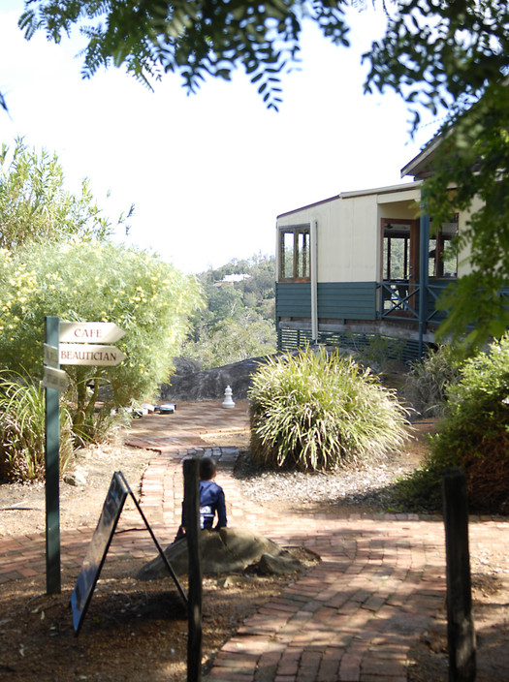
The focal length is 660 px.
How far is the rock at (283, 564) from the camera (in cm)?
450.4
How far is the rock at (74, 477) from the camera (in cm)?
758.2
